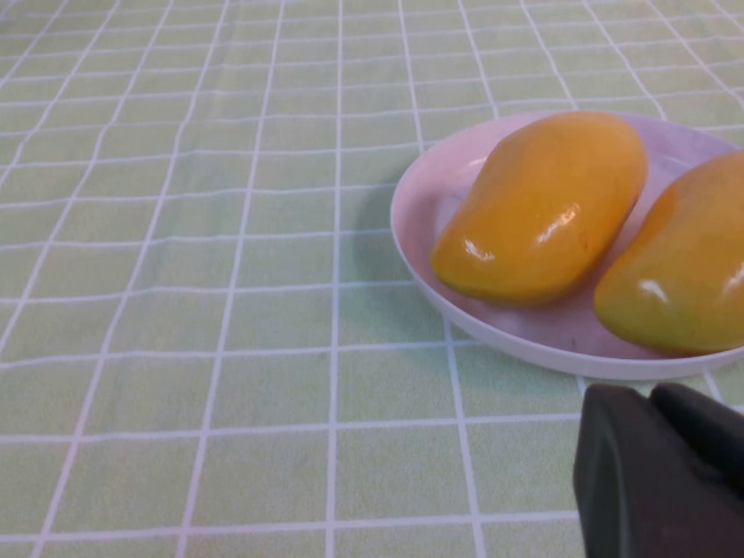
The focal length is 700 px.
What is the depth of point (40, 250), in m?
0.358
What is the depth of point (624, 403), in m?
0.106
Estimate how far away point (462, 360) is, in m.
0.288
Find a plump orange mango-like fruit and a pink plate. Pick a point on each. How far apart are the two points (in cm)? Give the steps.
Plump orange mango-like fruit: pixel (553, 194), depth ≈ 28.0 cm
Pink plate: pixel (562, 337), depth ≈ 29.1 cm
Difference across the image ≈ 5.8 cm
Depth difference = 29.1 - 28.0 = 1.1 cm
Straight-line distance = sqrt(difference across the image^2 + depth difference^2) = sqrt(5.8^2 + 1.1^2) = 5.9 cm
